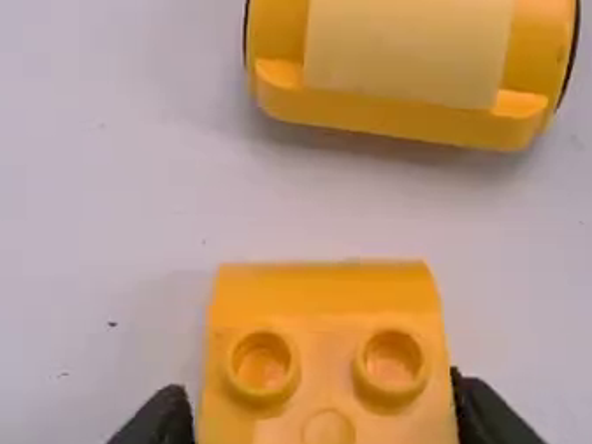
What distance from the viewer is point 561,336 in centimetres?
11.2

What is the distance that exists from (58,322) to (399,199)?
63 mm

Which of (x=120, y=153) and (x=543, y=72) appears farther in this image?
(x=120, y=153)

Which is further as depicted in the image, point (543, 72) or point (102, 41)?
point (102, 41)

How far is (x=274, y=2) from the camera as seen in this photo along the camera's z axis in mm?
116

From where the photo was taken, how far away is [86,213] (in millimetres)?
126

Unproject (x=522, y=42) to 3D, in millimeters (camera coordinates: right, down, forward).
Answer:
(38, -30, 111)

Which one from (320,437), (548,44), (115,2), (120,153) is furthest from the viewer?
(115,2)

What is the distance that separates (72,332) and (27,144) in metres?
0.042

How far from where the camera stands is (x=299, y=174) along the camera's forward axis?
0.130 m

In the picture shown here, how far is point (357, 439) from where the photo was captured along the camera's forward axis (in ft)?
0.279

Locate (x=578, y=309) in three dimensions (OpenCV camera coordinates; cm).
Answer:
(4.8, 1.5, 11.5)

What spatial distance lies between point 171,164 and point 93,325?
0.112 ft

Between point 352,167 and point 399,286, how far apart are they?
0.039 metres

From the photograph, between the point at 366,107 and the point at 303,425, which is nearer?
the point at 303,425

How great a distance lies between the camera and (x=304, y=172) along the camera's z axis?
0.429 ft

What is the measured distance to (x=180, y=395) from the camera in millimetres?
91

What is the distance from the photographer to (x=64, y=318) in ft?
0.379

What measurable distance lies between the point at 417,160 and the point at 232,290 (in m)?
0.051

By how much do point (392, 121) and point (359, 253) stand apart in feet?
0.079

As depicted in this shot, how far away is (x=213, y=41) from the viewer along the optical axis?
0.150 metres

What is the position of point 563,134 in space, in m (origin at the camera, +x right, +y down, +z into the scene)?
(0.054, -0.018, 0.135)

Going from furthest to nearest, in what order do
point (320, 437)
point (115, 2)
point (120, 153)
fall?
1. point (115, 2)
2. point (120, 153)
3. point (320, 437)
